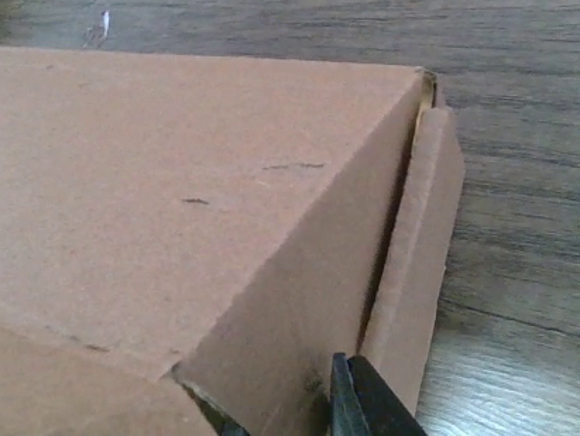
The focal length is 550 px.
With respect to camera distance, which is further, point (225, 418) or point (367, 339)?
point (367, 339)

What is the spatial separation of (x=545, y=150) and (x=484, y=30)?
0.040 meters

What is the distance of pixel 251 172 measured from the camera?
9.5 centimetres

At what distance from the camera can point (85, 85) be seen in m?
0.140

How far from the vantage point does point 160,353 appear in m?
0.063

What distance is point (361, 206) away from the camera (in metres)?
0.103

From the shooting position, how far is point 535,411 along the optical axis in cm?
15.0

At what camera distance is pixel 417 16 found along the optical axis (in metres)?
0.170

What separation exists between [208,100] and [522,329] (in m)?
0.105

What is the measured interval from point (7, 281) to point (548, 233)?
0.133m

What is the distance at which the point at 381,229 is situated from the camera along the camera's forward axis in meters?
0.114

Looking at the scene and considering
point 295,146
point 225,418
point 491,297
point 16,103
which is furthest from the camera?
point 491,297

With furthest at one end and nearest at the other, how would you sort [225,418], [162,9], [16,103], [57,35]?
[57,35] → [162,9] → [16,103] → [225,418]

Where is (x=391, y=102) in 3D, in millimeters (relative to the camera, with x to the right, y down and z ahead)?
(21, -24, 112)

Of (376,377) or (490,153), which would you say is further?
(490,153)

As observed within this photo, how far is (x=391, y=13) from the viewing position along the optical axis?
174 millimetres

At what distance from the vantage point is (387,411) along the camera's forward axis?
2.83 inches

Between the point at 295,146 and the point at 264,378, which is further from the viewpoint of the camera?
the point at 295,146

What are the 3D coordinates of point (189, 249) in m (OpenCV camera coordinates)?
(-0.014, 0.004, 0.079)

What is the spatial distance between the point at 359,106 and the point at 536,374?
0.302 feet

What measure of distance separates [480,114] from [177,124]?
0.304 ft

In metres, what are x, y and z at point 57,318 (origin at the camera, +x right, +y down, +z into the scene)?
(-0.029, 0.013, 0.069)

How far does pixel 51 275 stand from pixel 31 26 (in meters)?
0.220
